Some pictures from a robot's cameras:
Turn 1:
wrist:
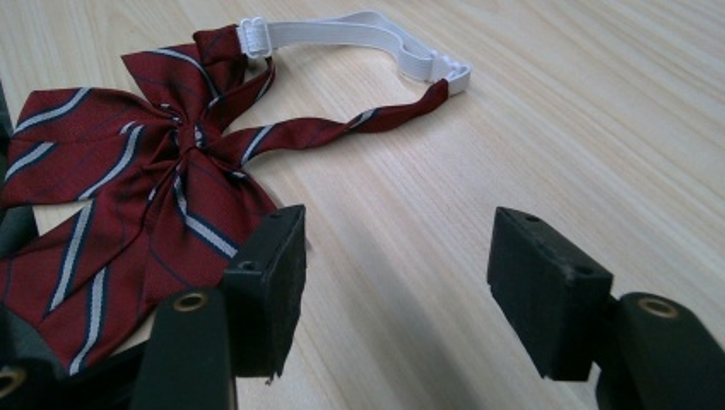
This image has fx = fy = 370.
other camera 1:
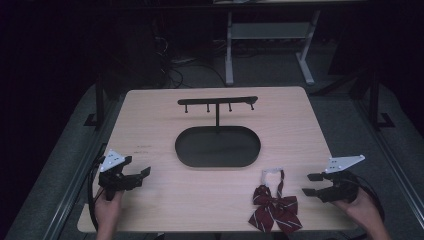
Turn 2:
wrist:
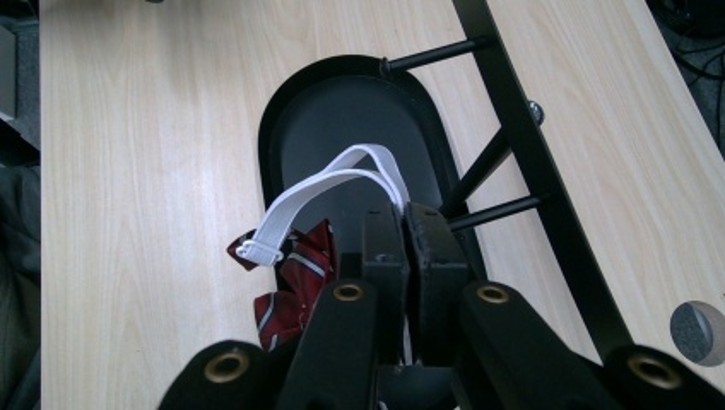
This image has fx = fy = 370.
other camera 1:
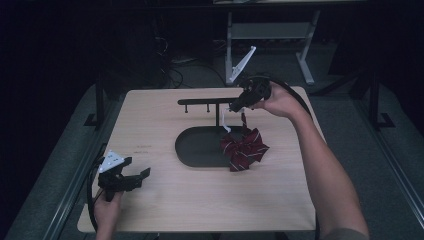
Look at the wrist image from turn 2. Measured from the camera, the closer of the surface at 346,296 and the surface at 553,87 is the surface at 346,296.
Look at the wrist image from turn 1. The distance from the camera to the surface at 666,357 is 5.3 cm.
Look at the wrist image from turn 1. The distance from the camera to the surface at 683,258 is 12.7 cm.
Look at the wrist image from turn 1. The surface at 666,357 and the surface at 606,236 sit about 9.3 cm from each other.
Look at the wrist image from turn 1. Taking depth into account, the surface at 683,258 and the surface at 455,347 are 8.5 cm apart.
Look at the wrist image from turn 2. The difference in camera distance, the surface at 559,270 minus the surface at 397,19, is -6.3 cm.
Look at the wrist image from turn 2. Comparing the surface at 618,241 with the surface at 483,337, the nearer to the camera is the surface at 483,337.
